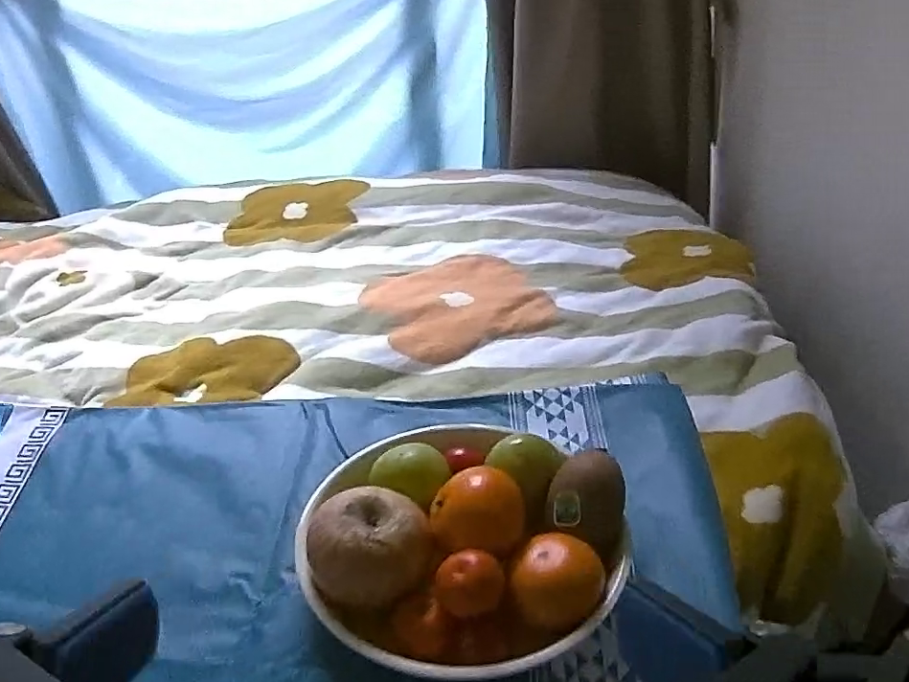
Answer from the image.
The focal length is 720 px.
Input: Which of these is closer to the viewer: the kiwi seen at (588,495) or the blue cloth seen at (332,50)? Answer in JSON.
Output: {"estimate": "kiwi"}
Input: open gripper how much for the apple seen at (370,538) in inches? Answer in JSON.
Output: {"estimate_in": 2.7}
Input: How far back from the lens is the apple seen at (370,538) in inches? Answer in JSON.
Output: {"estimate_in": 14.8}
